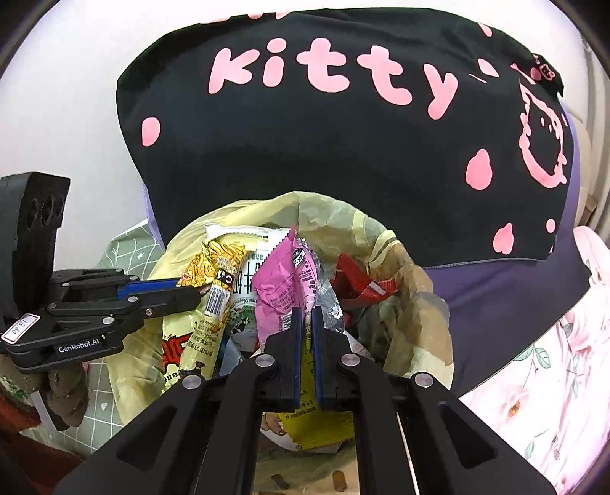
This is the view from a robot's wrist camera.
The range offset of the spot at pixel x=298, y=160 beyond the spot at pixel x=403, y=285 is 9 cm.
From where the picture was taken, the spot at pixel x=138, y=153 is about 21 cm away.
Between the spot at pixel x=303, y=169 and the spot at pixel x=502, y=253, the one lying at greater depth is the spot at pixel x=502, y=253.
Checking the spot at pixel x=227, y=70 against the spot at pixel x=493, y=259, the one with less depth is the spot at pixel x=227, y=70.
